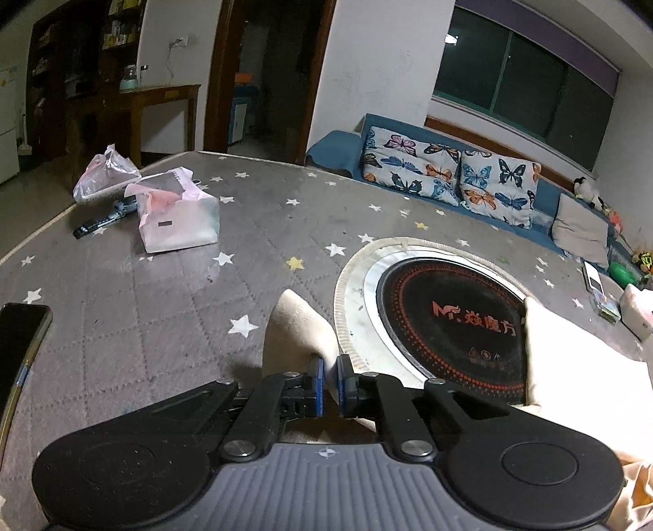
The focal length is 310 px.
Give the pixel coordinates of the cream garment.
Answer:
(300, 327)

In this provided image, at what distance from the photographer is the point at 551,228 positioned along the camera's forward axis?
180.9 cm

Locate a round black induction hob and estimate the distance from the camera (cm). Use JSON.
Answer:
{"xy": [445, 323], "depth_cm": 29.9}

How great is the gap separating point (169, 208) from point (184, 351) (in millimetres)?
151

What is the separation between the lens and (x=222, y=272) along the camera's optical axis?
28.9 centimetres

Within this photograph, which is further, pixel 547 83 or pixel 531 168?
pixel 547 83

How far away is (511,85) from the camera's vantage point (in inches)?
77.47

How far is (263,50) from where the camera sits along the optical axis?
2850mm

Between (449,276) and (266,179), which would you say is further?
(266,179)

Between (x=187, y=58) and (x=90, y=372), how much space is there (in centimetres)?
256.2

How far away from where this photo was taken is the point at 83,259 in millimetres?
258

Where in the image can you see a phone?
(21, 347)

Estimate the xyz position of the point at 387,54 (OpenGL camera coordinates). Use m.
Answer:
(0.394, 1.549, -1.567)

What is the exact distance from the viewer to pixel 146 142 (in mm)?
2085

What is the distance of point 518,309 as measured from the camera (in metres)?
0.347

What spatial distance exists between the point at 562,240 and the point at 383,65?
176.3 centimetres

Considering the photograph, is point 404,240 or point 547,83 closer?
point 404,240

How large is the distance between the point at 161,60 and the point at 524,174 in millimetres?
2902

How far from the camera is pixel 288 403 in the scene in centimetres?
9.7

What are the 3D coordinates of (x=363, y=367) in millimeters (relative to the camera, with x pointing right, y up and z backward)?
(28, -62, -230)
